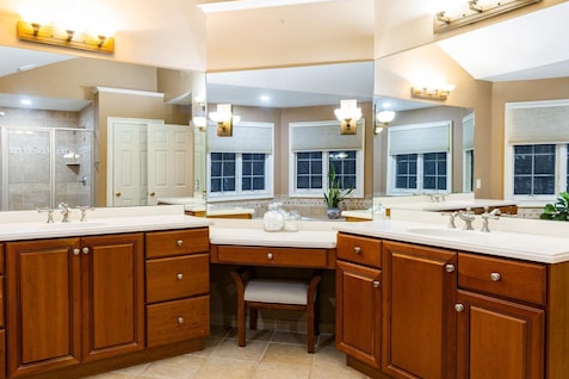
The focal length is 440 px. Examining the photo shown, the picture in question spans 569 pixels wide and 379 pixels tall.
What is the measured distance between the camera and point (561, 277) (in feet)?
5.75

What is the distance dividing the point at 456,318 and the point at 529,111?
114 centimetres

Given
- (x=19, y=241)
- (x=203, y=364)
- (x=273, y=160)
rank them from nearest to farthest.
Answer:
(x=19, y=241) < (x=203, y=364) < (x=273, y=160)

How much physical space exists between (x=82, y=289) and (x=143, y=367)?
2.11ft

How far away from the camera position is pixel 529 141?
2350mm

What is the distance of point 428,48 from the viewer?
8.95ft

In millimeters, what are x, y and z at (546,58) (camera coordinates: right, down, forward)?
(1278, -638, 2240)

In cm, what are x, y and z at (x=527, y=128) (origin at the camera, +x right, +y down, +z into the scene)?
(125, -32, 236)

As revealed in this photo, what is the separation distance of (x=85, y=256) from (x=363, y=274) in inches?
60.3

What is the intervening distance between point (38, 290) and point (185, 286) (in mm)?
826

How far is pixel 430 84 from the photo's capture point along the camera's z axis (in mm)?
2781

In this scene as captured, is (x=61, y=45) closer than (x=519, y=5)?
No

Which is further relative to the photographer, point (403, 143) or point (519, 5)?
point (403, 143)

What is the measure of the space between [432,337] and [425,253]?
0.40 meters

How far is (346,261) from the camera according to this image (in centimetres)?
262

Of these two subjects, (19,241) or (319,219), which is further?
(319,219)

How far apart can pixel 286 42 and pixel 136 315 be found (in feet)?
6.87

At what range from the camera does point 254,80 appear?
316cm

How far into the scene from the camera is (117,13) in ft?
9.47

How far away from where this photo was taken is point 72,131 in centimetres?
272

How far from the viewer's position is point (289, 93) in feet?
10.2

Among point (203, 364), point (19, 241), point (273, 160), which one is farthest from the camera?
point (273, 160)

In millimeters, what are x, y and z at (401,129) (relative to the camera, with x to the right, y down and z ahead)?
(761, -394, 2944)
